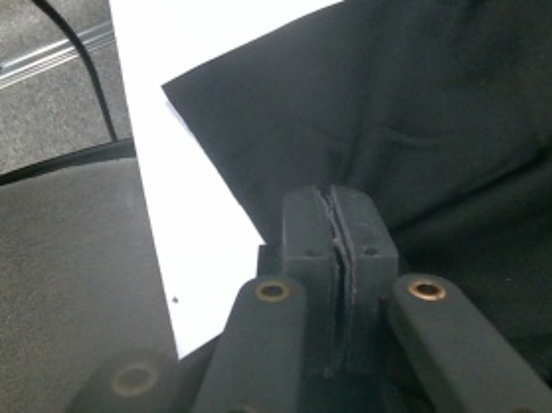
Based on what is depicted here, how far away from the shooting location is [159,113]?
0.153 meters

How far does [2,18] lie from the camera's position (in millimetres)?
1370

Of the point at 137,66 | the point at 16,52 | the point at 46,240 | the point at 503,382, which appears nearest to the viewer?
the point at 503,382

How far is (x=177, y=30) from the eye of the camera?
0.553 ft

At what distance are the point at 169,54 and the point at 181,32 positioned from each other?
11 millimetres

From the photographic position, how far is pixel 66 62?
1.242 metres

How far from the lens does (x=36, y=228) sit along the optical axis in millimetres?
282

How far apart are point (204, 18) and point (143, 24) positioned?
2.5cm

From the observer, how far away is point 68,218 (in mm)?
282

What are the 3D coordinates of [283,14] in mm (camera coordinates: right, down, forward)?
(3, -76, 168)

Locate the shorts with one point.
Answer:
[507, 107]

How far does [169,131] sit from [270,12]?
0.065 metres

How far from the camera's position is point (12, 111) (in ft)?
3.947

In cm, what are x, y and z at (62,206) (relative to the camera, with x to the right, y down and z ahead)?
(-14.1, 0.0, 28.6)

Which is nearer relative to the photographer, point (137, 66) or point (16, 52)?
point (137, 66)

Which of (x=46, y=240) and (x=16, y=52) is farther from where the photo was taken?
(x=16, y=52)

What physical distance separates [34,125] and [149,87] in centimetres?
119.0

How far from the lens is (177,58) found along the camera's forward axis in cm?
16.4
